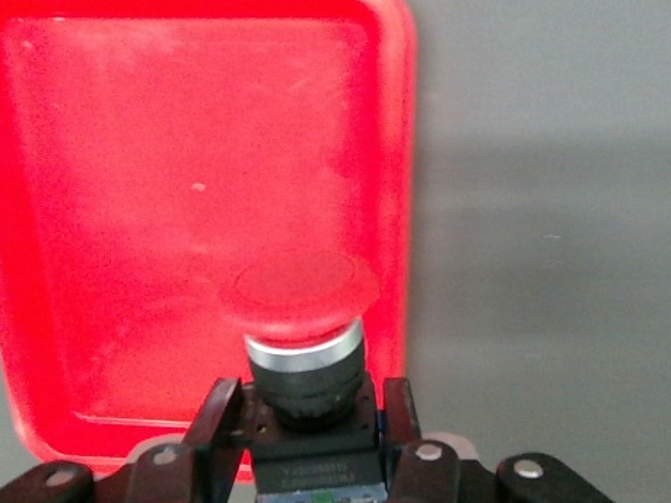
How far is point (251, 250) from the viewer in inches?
14.40

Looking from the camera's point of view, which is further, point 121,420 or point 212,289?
point 121,420

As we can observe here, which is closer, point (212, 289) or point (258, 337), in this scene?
point (258, 337)

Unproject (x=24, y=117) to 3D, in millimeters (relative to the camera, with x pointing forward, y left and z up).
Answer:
(344, 191, 82)

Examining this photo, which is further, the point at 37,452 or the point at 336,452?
the point at 37,452

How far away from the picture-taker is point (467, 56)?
1.026ft

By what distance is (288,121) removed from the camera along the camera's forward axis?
1.090 ft

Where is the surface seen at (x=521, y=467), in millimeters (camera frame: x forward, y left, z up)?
(111, -36, -42)

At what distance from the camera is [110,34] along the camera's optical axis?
0.322m

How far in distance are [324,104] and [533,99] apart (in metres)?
0.121

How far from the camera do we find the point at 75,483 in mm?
111

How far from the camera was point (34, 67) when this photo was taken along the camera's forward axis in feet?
1.092

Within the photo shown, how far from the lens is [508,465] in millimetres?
113

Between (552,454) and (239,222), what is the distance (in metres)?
0.279

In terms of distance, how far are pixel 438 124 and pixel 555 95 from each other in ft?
0.224

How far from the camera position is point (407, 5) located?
0.305 meters

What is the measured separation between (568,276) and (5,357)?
14.68 inches
